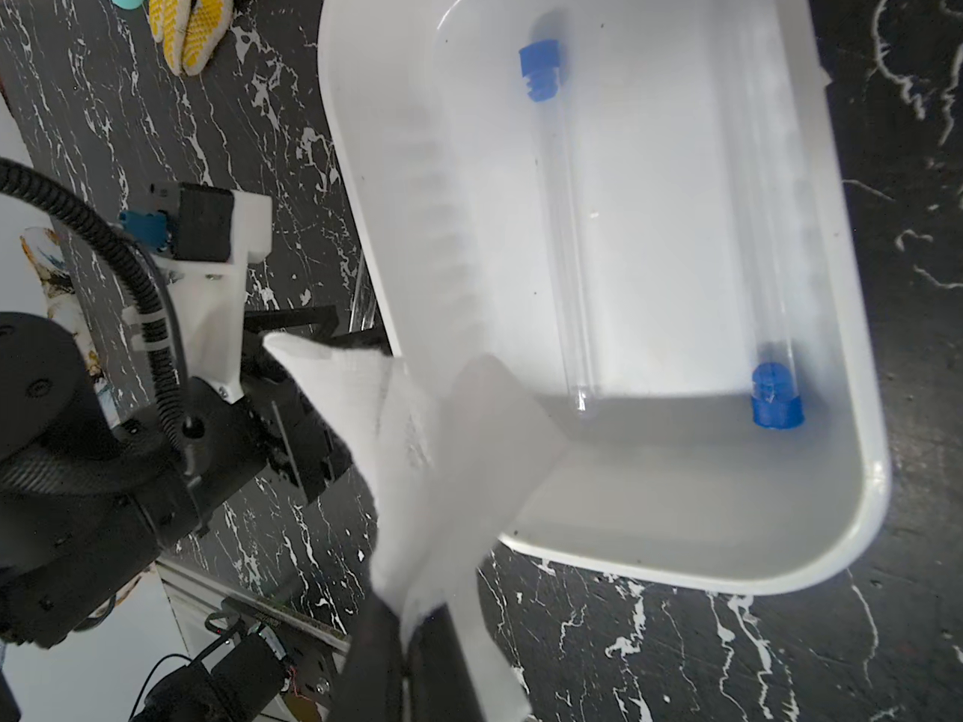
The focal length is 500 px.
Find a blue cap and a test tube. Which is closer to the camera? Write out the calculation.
Blue cap: at (778, 414), depth ≈ 18.8 cm
Test tube: at (544, 52), depth ≈ 21.5 cm
Comparison: 18.8 < 21.5
Closer to the camera: blue cap
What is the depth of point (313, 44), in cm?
30.5
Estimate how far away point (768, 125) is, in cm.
17.5
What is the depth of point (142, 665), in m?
0.72
